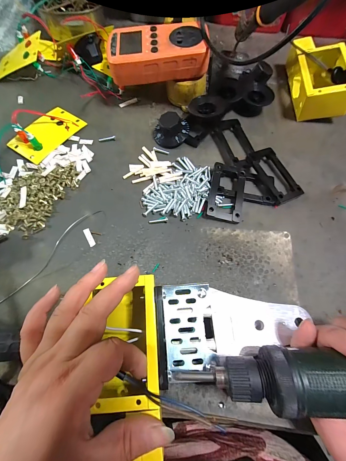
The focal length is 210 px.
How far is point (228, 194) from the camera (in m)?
0.254
